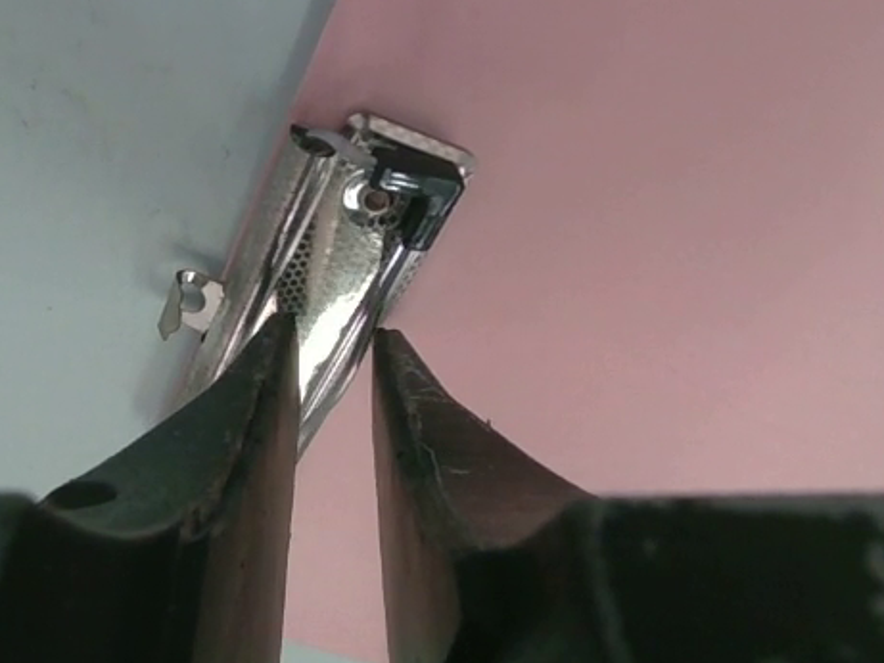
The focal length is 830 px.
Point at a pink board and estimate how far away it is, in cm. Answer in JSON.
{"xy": [783, 282], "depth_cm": 14.1}
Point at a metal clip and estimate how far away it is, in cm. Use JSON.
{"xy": [365, 186], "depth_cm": 13.2}
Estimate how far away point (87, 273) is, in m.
0.16
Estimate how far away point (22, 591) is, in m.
0.03
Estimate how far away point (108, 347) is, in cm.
16.9
